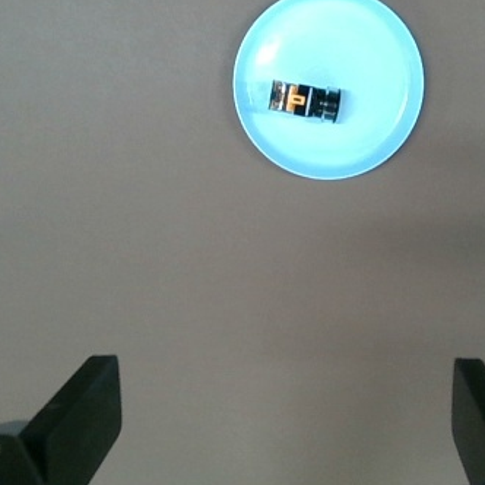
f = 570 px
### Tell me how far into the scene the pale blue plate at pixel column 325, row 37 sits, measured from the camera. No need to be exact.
557 mm

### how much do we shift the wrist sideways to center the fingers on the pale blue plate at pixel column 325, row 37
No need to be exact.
right by 13 mm

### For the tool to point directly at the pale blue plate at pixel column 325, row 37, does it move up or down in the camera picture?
up

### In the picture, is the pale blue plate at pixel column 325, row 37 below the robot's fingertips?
no

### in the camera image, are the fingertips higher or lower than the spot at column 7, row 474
higher

